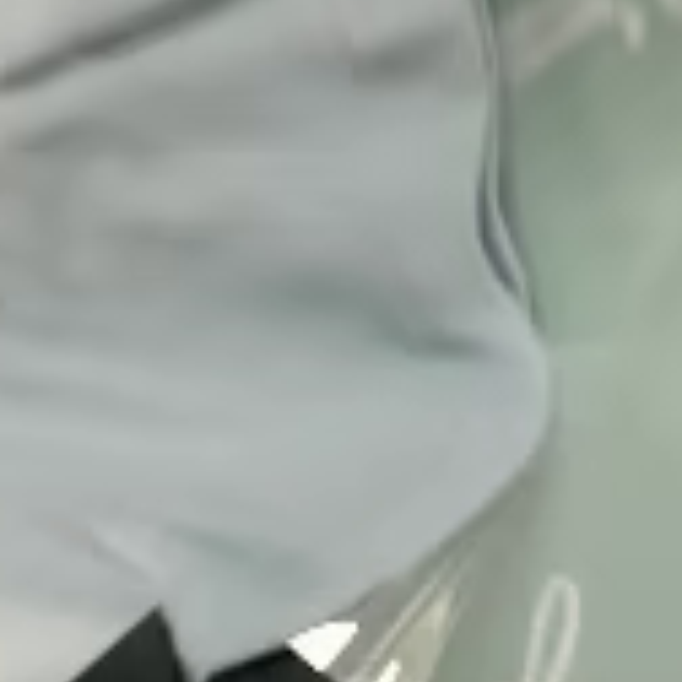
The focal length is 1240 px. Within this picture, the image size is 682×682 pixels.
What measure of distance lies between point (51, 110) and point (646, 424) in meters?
0.12

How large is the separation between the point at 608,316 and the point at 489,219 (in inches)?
1.02

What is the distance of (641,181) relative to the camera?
206mm

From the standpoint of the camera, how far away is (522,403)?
0.23m

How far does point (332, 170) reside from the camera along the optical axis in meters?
0.23

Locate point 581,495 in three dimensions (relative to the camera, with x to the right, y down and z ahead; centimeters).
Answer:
(4.3, 2.8, 23.1)

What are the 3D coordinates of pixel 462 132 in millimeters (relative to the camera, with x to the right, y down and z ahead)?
(20, -35, 214)

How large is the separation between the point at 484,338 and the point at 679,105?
52mm

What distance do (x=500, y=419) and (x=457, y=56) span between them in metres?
0.07

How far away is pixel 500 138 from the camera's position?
213 mm

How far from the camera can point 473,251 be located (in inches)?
8.69

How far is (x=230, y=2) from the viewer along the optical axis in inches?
8.54

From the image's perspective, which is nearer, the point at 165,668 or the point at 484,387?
the point at 165,668

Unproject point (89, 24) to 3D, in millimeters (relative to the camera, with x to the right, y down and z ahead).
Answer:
(-46, -59, 228)

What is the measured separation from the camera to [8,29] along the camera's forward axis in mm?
235

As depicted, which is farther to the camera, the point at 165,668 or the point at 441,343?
the point at 441,343

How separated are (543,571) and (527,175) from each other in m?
0.08

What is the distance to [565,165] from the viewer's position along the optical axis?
0.21 meters

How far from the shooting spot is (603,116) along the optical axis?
20.4 centimetres

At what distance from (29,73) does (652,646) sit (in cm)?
16.0

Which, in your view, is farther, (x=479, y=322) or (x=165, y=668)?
(x=479, y=322)
